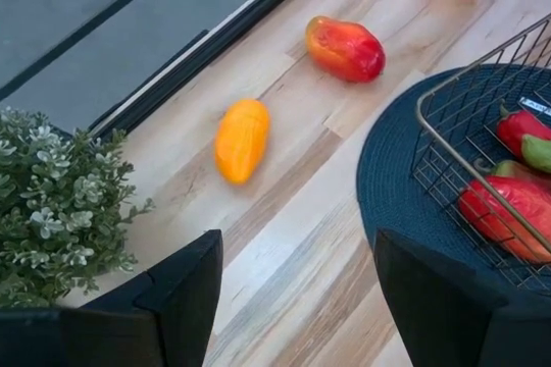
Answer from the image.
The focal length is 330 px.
If the bushy potted plant @ (34, 189) were pushed toward the left edge of the photo, would it get horizontally farther from the orange pepper @ (242, 134)? Return JSON. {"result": "yes"}
Coming at the orange pepper @ (242, 134) from the side opposite the bushy potted plant @ (34, 189): is that the left or right in the camera image? Return JSON. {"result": "right"}
